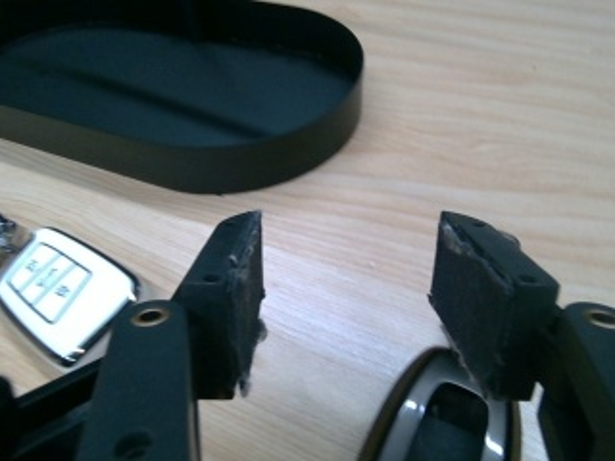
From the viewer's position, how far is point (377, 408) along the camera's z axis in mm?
140

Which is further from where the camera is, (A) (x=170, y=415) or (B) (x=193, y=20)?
(B) (x=193, y=20)

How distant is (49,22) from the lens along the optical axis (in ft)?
1.105

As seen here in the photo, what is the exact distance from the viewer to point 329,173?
0.216 m

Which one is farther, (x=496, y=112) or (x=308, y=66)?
(x=308, y=66)

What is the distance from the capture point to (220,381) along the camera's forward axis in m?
0.077

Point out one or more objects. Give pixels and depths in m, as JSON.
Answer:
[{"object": "dark metal carabiner", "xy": [408, 423], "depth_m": 0.119}, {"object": "fob", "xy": [52, 279], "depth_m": 0.163}]

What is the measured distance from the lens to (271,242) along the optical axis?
0.189 metres

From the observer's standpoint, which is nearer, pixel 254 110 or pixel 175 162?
pixel 175 162

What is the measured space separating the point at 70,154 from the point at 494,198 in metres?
0.224

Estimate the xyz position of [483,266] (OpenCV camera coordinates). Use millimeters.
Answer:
(34, 7, 79)

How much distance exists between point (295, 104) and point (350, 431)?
194 mm

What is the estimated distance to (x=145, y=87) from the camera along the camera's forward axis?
282 millimetres

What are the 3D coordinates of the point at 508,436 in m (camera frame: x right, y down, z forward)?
(0.055, 0.056, 0.112)

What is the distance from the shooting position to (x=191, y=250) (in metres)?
0.189

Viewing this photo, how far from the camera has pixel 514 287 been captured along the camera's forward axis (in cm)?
7.0

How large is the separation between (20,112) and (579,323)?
0.851ft

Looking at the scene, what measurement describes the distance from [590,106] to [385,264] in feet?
0.575
